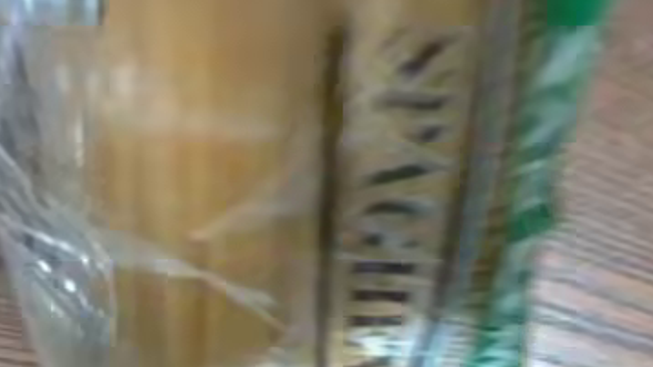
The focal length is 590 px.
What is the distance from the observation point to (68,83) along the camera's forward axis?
0.096 m

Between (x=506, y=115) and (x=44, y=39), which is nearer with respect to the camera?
(x=44, y=39)

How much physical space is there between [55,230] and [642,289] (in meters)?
0.131

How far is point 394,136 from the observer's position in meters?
0.109

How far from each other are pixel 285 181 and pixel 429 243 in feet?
0.107

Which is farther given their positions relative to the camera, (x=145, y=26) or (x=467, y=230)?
(x=467, y=230)

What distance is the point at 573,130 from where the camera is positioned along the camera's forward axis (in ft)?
0.401

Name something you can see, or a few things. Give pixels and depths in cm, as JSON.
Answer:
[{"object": "packet", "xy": [305, 221], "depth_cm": 11.0}]

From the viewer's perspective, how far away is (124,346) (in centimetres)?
10.9

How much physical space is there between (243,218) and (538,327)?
0.078 metres

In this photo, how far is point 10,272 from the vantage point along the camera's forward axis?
107mm

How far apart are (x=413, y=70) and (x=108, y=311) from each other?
0.070 m

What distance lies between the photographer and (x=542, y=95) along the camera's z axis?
0.384 ft

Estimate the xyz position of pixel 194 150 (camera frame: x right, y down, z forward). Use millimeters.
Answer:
(-22, -5, 101)

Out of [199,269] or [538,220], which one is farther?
[538,220]

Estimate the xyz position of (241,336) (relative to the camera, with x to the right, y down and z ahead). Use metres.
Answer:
(-0.016, 0.030, 0.113)

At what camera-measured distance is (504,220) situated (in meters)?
0.123

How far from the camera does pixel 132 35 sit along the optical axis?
9.5 centimetres
